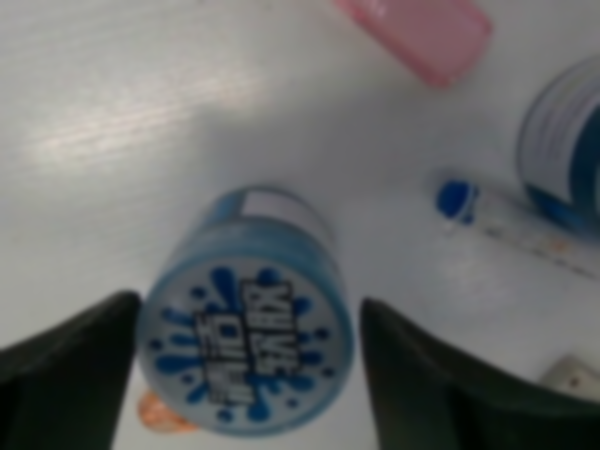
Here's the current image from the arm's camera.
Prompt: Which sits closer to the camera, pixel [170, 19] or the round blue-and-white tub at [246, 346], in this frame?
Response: the round blue-and-white tub at [246, 346]

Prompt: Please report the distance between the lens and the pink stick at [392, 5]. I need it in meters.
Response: approx. 0.167 meters

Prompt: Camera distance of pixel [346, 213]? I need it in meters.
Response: approx. 0.198 meters

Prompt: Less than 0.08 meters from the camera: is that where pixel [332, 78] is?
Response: no

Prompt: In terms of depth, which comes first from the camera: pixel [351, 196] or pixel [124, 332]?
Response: pixel [124, 332]

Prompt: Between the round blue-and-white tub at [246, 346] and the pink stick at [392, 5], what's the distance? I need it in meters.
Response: approx. 0.120 meters

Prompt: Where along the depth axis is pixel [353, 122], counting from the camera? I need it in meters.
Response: approx. 0.188 meters

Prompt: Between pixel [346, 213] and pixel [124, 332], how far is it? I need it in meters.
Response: approx. 0.100 meters

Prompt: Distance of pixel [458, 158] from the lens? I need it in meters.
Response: approx. 0.193 meters

